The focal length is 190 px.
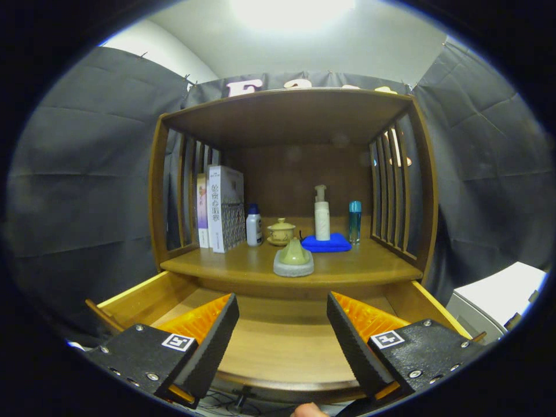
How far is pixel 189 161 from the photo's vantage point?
0.465m

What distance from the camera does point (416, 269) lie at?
0.881 ft

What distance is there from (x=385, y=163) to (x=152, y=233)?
0.595m

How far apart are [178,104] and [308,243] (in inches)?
54.52

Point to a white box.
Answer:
(500, 295)

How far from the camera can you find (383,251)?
41.6 centimetres

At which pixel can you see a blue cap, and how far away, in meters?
(253, 209), 0.524 meters

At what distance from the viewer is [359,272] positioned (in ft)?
0.995

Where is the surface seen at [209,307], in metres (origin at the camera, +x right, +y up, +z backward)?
(-0.050, -0.082, -0.114)

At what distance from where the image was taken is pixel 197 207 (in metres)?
0.500

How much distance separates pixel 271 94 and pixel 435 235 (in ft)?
1.326

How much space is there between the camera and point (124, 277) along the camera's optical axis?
0.634 m

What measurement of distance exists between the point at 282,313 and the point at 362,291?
0.187m

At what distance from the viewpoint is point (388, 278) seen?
0.263 m

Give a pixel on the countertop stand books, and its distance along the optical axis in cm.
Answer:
(221, 208), 45.3 cm

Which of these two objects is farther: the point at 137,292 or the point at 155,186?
the point at 155,186

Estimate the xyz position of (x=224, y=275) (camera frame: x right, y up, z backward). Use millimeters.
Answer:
(-97, -139, -313)

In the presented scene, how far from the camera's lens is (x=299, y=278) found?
302mm

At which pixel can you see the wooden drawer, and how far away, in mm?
[274, 347], 231 mm

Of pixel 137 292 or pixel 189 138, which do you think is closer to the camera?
pixel 137 292

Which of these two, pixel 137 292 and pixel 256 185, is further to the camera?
pixel 256 185

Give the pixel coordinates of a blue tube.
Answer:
[355,221]

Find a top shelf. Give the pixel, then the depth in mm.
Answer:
(286, 113), 374 mm
